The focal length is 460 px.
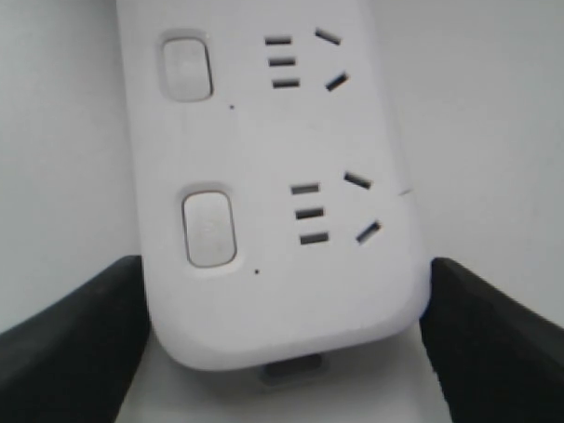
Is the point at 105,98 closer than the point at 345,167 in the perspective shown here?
No

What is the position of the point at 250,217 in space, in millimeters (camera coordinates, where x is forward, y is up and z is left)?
(100, -1, 7)

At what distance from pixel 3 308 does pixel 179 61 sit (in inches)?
3.01

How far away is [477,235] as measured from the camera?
0.15 m

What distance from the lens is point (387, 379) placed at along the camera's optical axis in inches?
5.13

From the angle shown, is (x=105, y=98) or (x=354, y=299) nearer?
(x=354, y=299)

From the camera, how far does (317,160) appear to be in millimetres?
106

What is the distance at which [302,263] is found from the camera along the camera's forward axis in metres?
0.10

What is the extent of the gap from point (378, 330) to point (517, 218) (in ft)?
0.26

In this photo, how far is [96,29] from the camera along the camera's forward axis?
0.459 feet

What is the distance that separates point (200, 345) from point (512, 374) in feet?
0.19

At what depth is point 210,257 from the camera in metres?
0.10

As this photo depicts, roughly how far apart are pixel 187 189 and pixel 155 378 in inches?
2.08

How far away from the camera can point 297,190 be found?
4.13 inches

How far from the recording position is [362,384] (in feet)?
0.42

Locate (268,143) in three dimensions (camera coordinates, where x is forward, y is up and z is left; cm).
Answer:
(10.5, 1.6, 0.3)

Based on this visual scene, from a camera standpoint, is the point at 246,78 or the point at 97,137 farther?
the point at 97,137

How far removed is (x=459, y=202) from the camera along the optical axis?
0.15m

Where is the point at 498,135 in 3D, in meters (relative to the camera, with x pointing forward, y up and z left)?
(0.157, 0.026, -0.074)

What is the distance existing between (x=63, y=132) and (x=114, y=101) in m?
0.02

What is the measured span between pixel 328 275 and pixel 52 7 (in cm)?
11.7
